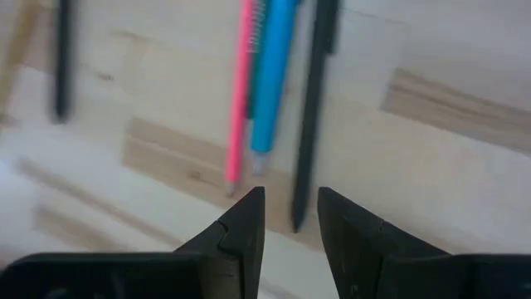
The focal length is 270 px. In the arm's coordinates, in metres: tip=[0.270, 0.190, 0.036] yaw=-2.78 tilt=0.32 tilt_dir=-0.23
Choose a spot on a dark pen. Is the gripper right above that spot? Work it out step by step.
Dark pen: pixel (314, 108)
Going straight down, the gripper lands at: (306, 169)
Error right in the picture ≈ 0.003 m
Error up in the picture ≈ 0.034 m
Picture right, in the arm's axes = (cos(yaw), sin(yaw)) = (cos(-2.78), sin(-2.78)) = (-0.935, -0.354)
Picture up, in the arm's axes = (-sin(yaw), cos(yaw)) = (0.354, -0.935)
Move = error right × picture right + error up × picture up = 0.003 × (-0.935, -0.354) + 0.034 × (0.354, -0.935) = (0.009, -0.033) m
Goal = tip + move = (0.270, 0.190) + (0.009, -0.033) = (0.279, 0.157) m
Length of the move = √(0.009² + (-0.033)²) = 0.034 m
Lined up (within 0.02 m)? 0.034 ≥ 0.02, so no
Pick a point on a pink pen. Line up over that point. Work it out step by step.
Pink pen: pixel (239, 91)
Going straight down, the gripper lands at: (306, 169)
Error right in the picture ≈ -0.040 m
Error up in the picture ≈ 0.043 m
Picture right, in the arm's axes = (cos(yaw), sin(yaw)) = (cos(-2.78), sin(-2.78)) = (-0.935, -0.354)
Picture up, in the arm's axes = (-sin(yaw), cos(yaw)) = (0.354, -0.935)
Move = error right × picture right + error up × picture up = -0.040 × (-0.935, -0.354) + 0.043 × (0.354, -0.935) = (0.053, -0.026) m
Goal = tip + move = (0.270, 0.190) + (0.053, -0.026) = (0.323, 0.164) m
Length of the move = √(0.053² + (-0.026)²) = 0.059 m
Lined up before moving (within 0.02 m)? 0.059 ≥ 0.02, so no
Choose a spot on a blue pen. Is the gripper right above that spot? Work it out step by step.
Blue pen: pixel (270, 75)
Going straight down, the gripper lands at: (306, 169)
Error right in the picture ≈ -0.021 m
Error up in the picture ≈ 0.052 m
Picture right, in the arm's axes = (cos(yaw), sin(yaw)) = (cos(-2.78), sin(-2.78)) = (-0.935, -0.354)
Picture up, in the arm's axes = (-sin(yaw), cos(yaw)) = (0.354, -0.935)
Move = error right × picture right + error up × picture up = -0.021 × (-0.935, -0.354) + 0.052 × (0.354, -0.935) = (0.038, -0.041) m
Goal = tip + move = (0.270, 0.190) + (0.038, -0.041) = (0.308, 0.149) m
Length of the move = √(0.038² + (-0.041)²) = 0.056 m
Lined up (within 0.02 m)? 0.056 ≥ 0.02, so no
